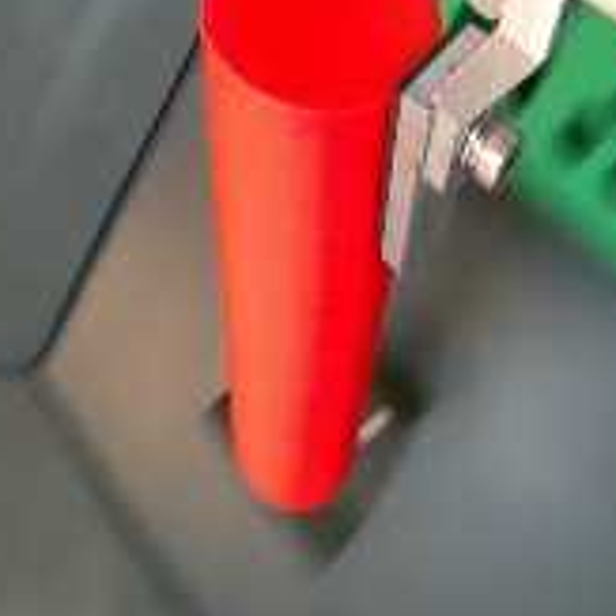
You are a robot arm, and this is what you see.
**Question:** What is the Euclidean distance between pixel 576,500 and pixel 183,504 in centimeters?
**Answer:** 29.3

**Question:** Work out how far pixel 228,542 is from the camera's viewpoint. Use centimeters.
**Answer:** 47.0

**Question:** need distance pixel 432,379 to pixel 32,561
Use centimeters.
**Answer:** 33.5

